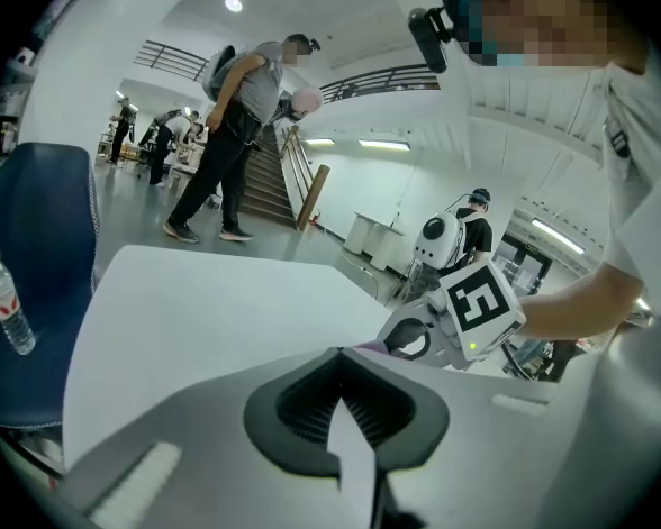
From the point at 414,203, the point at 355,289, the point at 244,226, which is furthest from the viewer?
the point at 414,203

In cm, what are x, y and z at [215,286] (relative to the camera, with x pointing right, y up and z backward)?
(-21.4, -4.2, -28.2)

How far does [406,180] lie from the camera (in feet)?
10.250

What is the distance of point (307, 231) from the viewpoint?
3.329 meters

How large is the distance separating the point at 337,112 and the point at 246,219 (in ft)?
9.889

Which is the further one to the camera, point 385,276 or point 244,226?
point 385,276

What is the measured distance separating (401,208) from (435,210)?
67.8 cm

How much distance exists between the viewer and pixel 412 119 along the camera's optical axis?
2.074 m

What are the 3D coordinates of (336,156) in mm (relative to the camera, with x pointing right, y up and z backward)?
(156, 3088, -4362)

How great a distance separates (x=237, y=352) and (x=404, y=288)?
2983mm

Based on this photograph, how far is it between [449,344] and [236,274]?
395 mm

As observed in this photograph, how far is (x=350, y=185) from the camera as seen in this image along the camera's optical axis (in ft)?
13.331

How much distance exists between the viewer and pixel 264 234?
2.103 metres

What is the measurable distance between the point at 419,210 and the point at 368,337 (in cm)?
330.0

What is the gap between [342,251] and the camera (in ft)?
10.205

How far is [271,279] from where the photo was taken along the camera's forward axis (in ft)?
1.304

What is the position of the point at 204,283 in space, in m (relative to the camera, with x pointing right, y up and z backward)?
(-0.233, -0.035, -0.274)

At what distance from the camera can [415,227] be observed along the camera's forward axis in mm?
3000

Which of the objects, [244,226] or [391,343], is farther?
[244,226]

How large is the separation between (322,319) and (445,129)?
340.6cm

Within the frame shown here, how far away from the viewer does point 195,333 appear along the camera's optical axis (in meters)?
0.184

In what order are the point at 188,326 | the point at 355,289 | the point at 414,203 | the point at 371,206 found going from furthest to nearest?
the point at 371,206 > the point at 414,203 > the point at 355,289 > the point at 188,326
